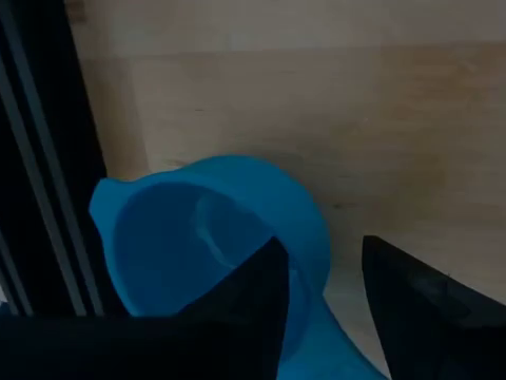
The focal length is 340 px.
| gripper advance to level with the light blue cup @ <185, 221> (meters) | 0.026 |
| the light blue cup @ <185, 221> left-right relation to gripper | left |
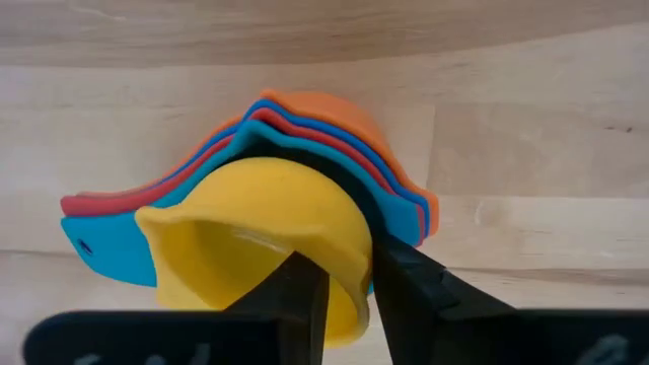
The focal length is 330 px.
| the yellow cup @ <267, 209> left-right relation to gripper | left |
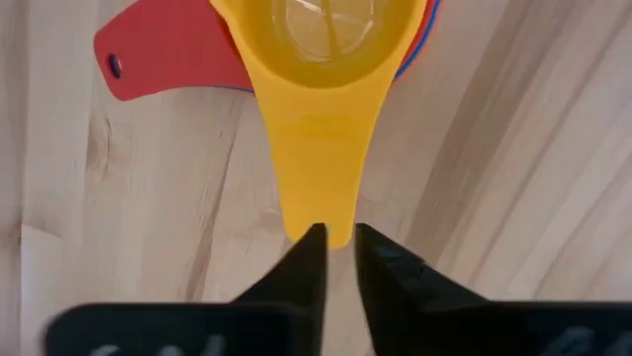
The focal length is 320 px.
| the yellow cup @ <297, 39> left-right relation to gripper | left |
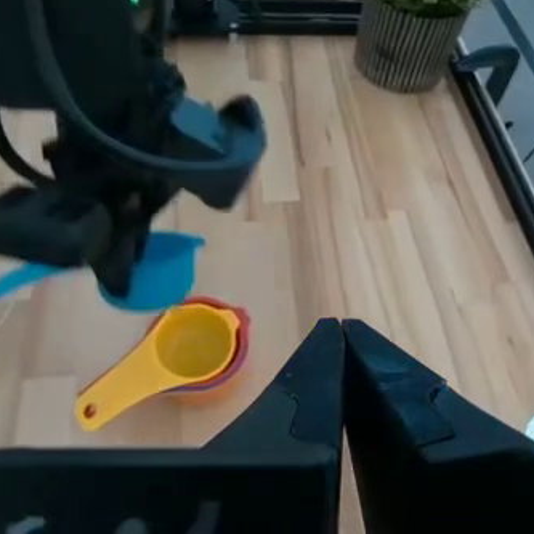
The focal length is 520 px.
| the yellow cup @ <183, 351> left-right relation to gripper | left |
